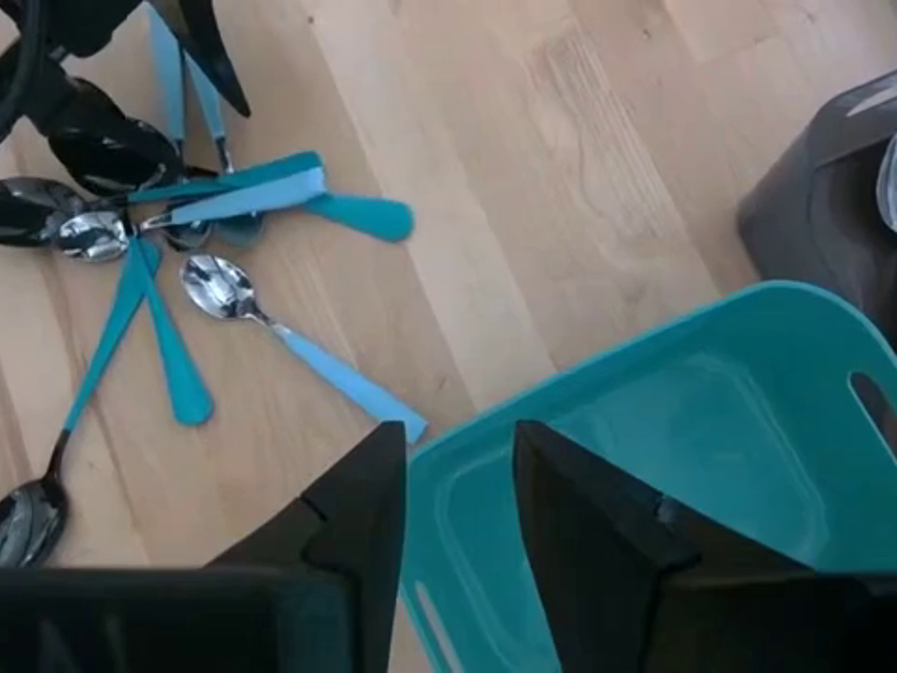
* **forward reach from fingertips to the gray bin located at (845, 187):** 8.9 inches
* **the gray bin located at (845, 187) left/right of gripper:** Right
* **the gray bin located at (845, 187) vert. offset from the gripper's centerline, wrist cam:** Up by 0.8 inches
